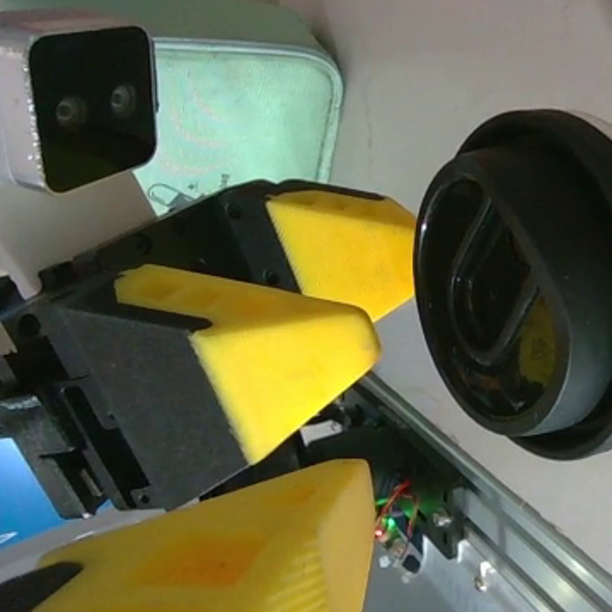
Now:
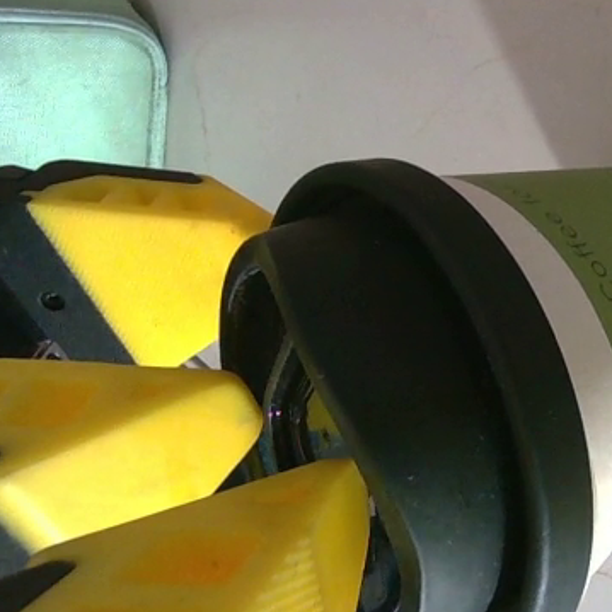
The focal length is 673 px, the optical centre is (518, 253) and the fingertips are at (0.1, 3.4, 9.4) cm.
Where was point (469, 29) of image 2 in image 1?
[603, 46]
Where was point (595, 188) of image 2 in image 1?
out of view
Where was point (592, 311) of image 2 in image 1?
out of view
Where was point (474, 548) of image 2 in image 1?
[602, 331]
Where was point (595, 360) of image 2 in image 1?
out of view
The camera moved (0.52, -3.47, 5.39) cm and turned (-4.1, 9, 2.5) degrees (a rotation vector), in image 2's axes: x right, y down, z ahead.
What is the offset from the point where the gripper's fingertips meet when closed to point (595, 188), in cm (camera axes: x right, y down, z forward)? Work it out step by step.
Match in image 1: out of view, so can't triangulate
Depth ≈ 13.5 cm
Right of the camera = (x - centre x) × depth / focal length = (595 - 518) × 13.5 / 673 = 1.5 cm
Down from the camera = (y - centre y) × depth / focal length = (188 - 253) × 13.5 / 673 = -1.3 cm
From the fingertips = (right, down, depth) - fingertips = (1.5, -1.3, 13.5) - (0.1, 3.4, 9.4) = (1.4, -4.7, 4.1) cm
Is that point where the fingertips would close? no
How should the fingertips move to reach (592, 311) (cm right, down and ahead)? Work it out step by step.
Match in image 1: out of view, so can't triangulate
Depth ≈ 10.4 cm
Right of the camera = (x - centre x) × depth / focal length = (592 - 518) × 10.4 / 673 = 1.1 cm
Down from the camera = (y - centre y) × depth / focal length = (311 - 253) × 10.4 / 673 = 0.9 cm
From the fingertips = (right, down, depth) - fingertips = (1.1, 0.9, 10.4) - (0.1, 3.4, 9.4) = (1.0, -2.5, 1.0) cm
Is that point where the fingertips would close? no
